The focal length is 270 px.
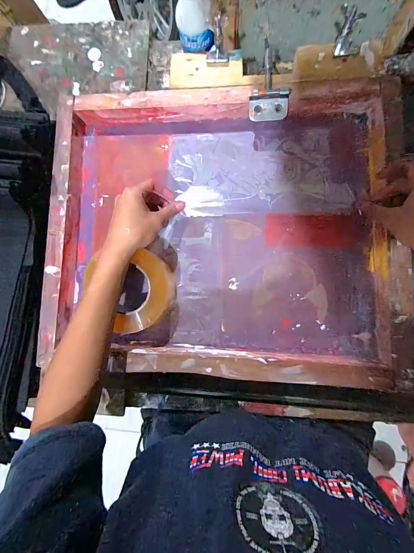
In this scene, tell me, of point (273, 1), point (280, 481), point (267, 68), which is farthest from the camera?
point (273, 1)

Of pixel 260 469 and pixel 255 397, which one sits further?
pixel 255 397

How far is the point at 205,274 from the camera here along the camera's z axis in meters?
0.45

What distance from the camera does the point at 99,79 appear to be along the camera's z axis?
0.47 meters

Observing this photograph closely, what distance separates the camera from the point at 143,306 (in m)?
0.41

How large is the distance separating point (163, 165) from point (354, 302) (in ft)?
1.27

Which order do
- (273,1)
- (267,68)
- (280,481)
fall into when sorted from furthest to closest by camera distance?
1. (273,1)
2. (267,68)
3. (280,481)

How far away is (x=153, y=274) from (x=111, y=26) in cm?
48.8

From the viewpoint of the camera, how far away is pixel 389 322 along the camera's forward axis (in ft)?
1.28

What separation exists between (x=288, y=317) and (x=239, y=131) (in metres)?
0.33

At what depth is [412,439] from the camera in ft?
2.58

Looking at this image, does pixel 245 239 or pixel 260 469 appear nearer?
pixel 260 469

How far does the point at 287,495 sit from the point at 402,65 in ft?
2.06

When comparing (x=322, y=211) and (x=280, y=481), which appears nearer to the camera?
(x=280, y=481)

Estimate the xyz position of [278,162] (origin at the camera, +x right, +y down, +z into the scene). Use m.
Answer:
(0.120, -0.193, 0.440)

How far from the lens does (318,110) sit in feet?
1.34

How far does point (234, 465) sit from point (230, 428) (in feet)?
0.57

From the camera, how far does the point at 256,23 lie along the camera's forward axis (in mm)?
480

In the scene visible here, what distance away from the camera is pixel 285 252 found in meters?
0.43

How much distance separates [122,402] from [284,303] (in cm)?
31.2

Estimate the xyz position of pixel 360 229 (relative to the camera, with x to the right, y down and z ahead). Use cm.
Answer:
(23.7, -7.6, 41.3)

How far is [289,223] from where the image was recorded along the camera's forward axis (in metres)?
0.43

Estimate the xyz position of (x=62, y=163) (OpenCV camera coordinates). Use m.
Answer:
(-0.246, -0.194, 0.441)
